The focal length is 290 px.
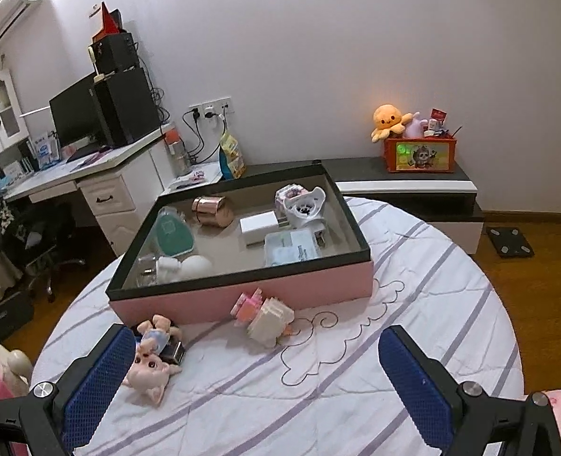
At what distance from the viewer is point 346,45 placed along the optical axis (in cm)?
113.2

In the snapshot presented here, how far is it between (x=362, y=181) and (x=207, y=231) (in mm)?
902

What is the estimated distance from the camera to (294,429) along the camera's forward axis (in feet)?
0.600

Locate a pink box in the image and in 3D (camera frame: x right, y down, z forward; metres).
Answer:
(308,283), at (0.027, 0.052, 0.271)

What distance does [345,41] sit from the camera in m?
1.122

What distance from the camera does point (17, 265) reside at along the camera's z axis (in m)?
1.376

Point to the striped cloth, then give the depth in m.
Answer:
(308, 418), 0.189 m

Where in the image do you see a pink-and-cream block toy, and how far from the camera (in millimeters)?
(267, 317), 250 millimeters

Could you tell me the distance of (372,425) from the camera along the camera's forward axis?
6.82 inches

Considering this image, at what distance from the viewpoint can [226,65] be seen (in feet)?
4.177

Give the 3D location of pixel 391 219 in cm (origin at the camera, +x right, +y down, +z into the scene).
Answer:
(15.5, -1.2, 38.4)

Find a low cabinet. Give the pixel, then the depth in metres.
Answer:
(403,186), 1.097 metres

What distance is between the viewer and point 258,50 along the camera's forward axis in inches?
47.80

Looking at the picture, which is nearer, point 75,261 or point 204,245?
point 204,245

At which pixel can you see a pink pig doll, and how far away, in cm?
(148, 368), 21.5 cm

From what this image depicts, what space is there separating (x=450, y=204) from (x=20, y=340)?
8.137 feet

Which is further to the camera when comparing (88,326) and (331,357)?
(88,326)

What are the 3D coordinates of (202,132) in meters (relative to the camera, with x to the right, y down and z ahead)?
(-0.415, -0.524, 1.486)

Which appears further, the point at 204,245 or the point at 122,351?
the point at 204,245

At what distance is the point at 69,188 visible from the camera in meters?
1.175

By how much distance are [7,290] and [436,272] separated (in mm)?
2879

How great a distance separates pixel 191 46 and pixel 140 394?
4.982 ft
